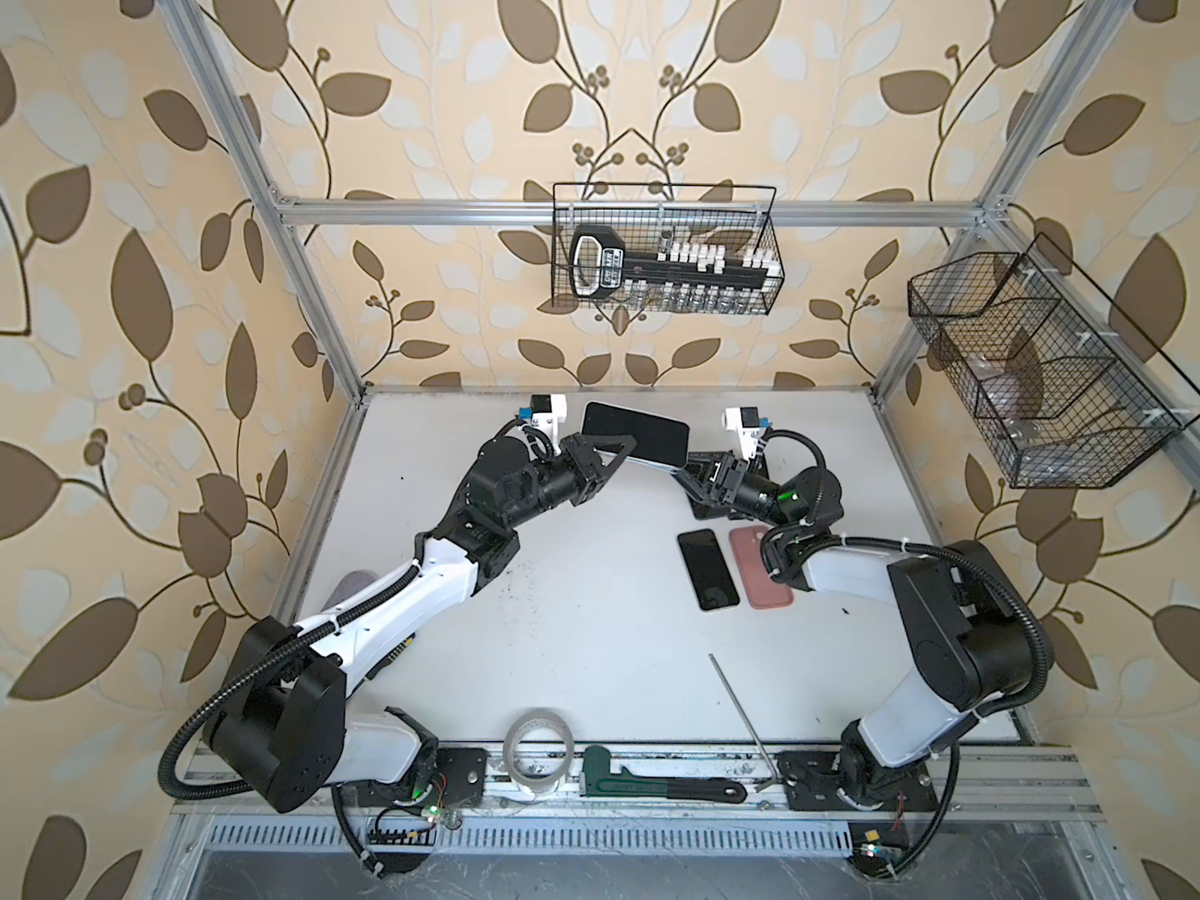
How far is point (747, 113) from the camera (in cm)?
82.7
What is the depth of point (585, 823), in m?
0.720
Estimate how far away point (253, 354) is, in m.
0.916
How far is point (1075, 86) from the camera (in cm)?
76.8
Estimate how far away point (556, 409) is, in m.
0.713
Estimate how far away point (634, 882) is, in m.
0.685
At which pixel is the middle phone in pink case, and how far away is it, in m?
(712, 585), 0.933 m
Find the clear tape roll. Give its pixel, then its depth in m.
(541, 785), 0.727 m
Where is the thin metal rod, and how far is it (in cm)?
(772, 772), 75.4 cm
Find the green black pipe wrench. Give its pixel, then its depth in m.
(598, 781), 0.739 m
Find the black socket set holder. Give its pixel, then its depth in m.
(599, 267), 0.852 m
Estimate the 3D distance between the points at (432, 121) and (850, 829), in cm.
115.6
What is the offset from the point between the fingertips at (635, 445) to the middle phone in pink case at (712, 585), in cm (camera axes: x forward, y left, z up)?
20.3, -14.9, -23.7
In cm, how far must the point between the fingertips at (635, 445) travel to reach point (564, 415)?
10.2
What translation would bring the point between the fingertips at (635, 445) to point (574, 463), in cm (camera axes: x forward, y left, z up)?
-6.7, 8.0, -2.3
